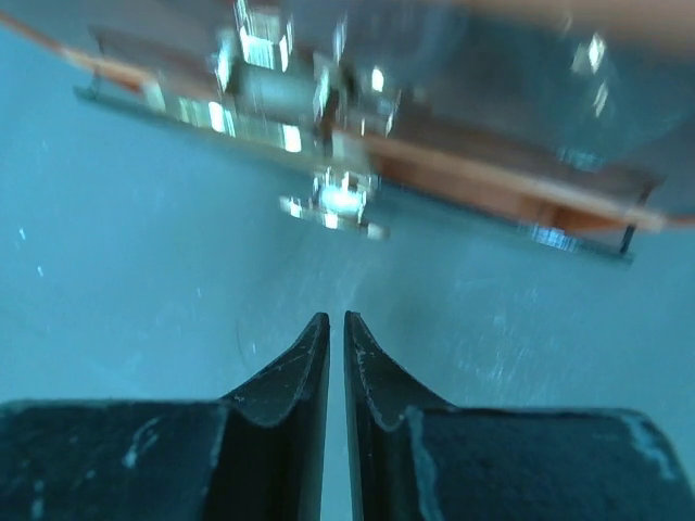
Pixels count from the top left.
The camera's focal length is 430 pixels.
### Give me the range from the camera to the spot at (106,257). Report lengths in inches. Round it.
8 inches

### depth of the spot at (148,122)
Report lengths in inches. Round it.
8 inches

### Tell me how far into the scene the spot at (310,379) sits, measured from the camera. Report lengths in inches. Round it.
3 inches

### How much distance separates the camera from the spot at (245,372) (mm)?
195 millimetres

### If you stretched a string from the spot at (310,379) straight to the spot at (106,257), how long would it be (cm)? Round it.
16 centimetres

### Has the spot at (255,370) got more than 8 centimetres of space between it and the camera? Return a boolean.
True

